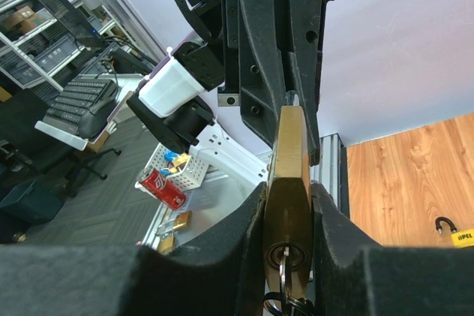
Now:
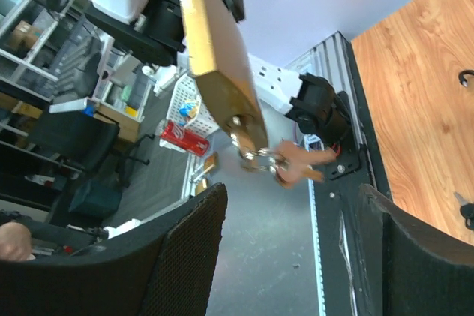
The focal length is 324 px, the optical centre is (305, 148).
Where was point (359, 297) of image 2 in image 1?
out of view
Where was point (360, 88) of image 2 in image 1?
[345, 196]
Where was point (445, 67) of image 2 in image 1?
[424, 206]
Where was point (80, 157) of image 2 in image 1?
[33, 153]
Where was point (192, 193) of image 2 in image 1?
[154, 245]
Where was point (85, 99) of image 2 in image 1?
[86, 141]
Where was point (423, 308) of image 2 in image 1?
on the gripper
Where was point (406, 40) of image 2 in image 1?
[396, 167]
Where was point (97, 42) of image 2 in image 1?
[114, 86]
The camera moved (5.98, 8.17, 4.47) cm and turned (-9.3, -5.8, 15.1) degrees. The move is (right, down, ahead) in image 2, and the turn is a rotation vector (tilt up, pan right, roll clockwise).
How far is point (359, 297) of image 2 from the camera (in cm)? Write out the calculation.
Same point in image 1: out of view, so can't triangulate
Depth ≈ 47.5 cm
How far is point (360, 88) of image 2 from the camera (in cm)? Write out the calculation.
Same point in image 1: (345, 196)
Lens distortion: small
With the camera's turn undone = (345, 196) rotated by (9.3, 5.8, -15.1) degrees = (382, 128)
Shift in y = 128 − 88 = 40 px
Pixels from centre = 128 − 148 = -20 px
Depth = (focal length × move down − pixels from centre × move ahead) / shift = (324 × 8.17 − (-20) × 4.47) / 40 = (2647.08 − (-89.4)) / 40 = 2736.48 / 40 = 68.4 cm
